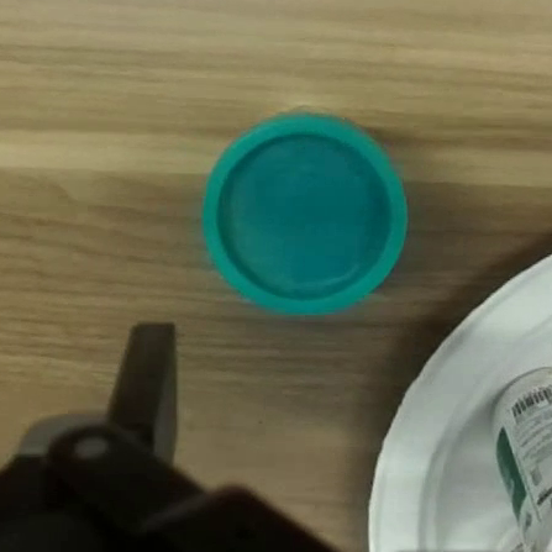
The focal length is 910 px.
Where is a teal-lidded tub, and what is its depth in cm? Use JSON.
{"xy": [303, 214], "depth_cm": 22.7}
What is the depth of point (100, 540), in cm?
10.5
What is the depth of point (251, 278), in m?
0.231
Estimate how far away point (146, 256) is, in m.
0.289
